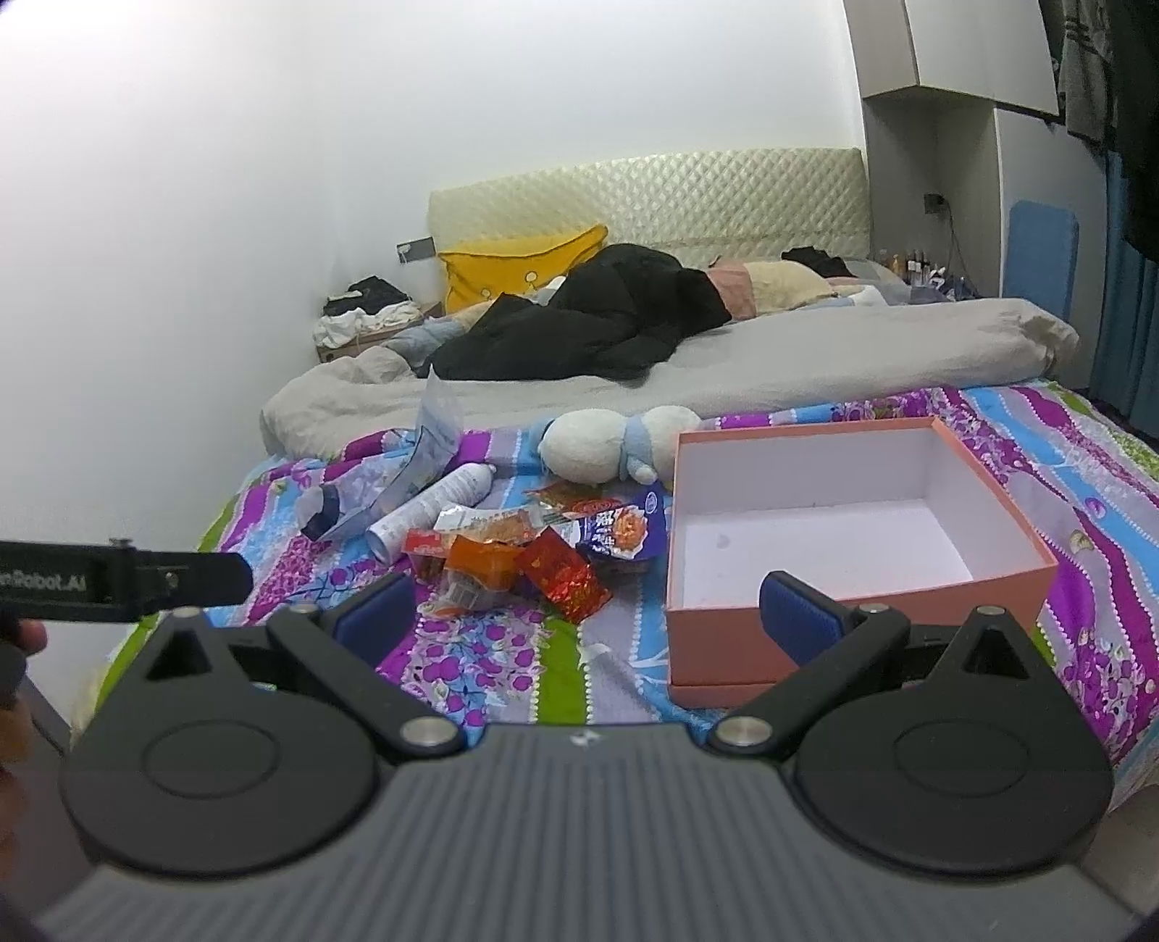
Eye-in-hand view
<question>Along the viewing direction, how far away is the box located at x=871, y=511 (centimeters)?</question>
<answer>62.2 centimeters from the camera.</answer>
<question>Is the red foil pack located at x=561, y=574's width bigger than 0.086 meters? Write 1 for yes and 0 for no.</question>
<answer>0</answer>
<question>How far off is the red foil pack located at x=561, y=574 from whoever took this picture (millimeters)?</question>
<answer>Roughly 561 millimeters.</answer>
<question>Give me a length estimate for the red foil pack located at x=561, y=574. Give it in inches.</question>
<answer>My estimate is 4.1 inches.</answer>
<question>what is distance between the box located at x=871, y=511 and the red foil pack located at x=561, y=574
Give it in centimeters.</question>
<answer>About 39.9 centimeters apart.</answer>
